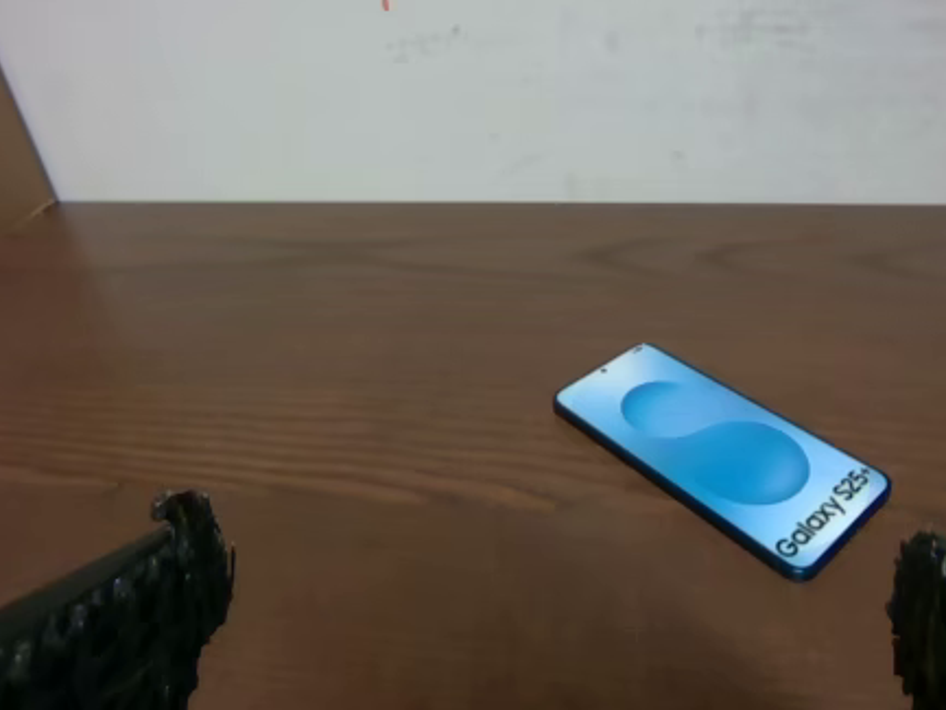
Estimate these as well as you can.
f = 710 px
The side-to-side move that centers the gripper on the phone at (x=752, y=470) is 8.9 cm right.
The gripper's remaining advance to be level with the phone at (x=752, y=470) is 19.5 cm.
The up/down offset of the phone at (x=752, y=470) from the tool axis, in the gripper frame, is 13.7 cm down.
